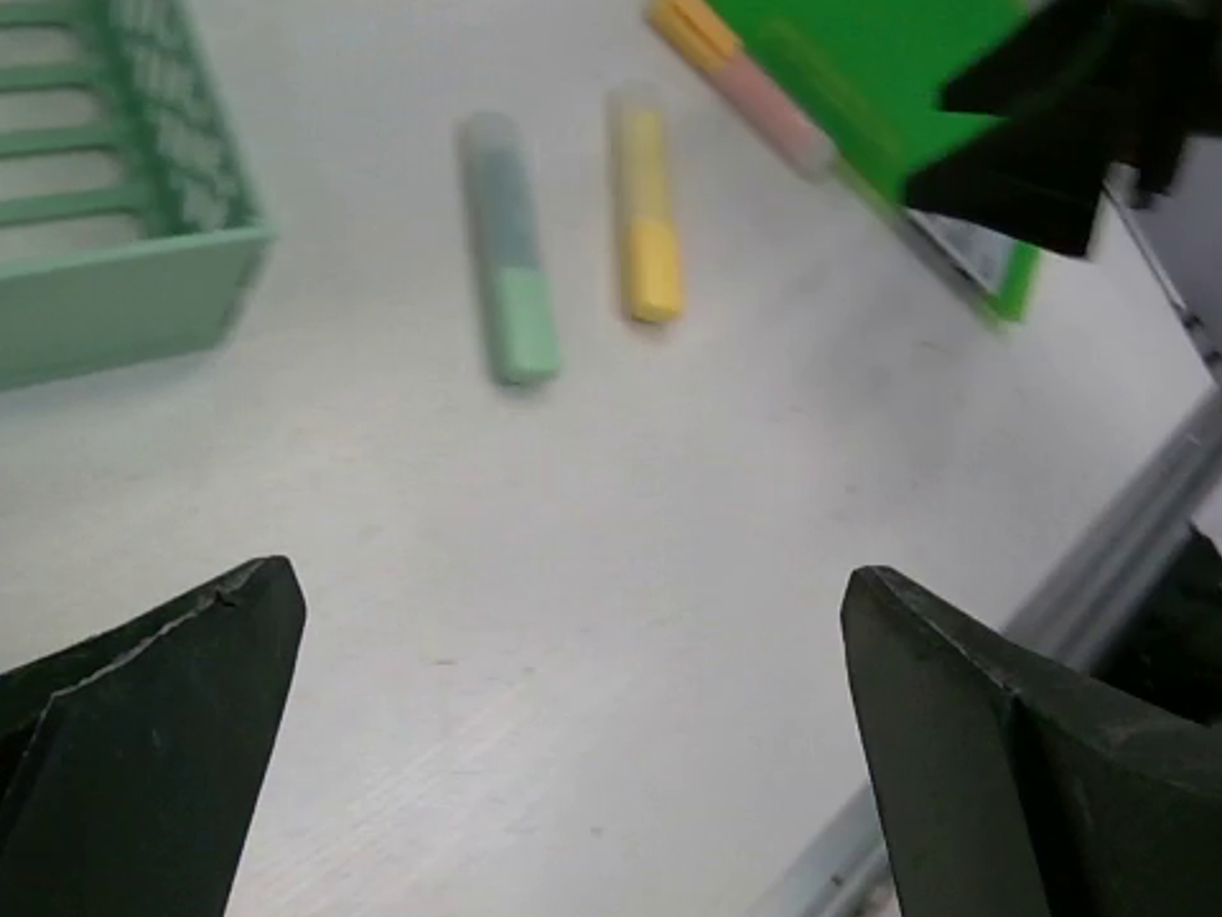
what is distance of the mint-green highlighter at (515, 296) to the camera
0.396 m
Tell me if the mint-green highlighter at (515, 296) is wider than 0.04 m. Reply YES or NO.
NO
